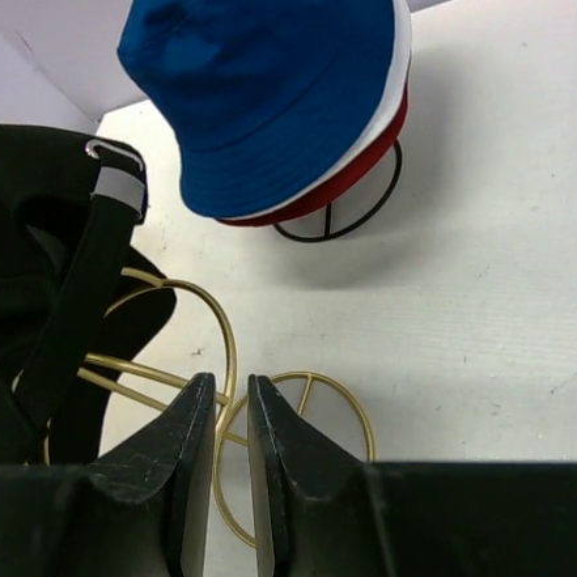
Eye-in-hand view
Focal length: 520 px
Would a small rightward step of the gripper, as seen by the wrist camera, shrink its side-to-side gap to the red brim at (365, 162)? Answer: Yes.
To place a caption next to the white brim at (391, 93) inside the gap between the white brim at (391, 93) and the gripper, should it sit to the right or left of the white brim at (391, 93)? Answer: Left.
